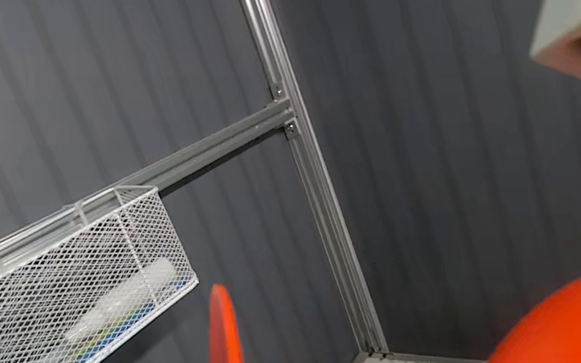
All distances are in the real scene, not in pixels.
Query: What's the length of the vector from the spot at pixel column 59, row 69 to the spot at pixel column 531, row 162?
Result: Estimated: 61.0 centimeters.
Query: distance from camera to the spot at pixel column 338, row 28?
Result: About 76.5 centimeters from the camera.
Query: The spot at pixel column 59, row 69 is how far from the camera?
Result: Somewhere near 55.3 centimeters.
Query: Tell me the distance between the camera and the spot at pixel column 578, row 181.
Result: Roughly 65.3 centimeters from the viewpoint.
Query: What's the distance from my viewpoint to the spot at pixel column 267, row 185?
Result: Maybe 80.0 centimeters.
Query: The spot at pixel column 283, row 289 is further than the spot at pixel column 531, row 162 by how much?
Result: Looks like 11.8 centimeters.
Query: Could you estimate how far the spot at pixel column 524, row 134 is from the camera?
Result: Close to 66.9 centimeters.
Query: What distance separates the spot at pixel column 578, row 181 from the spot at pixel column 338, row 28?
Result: About 38.6 centimeters.
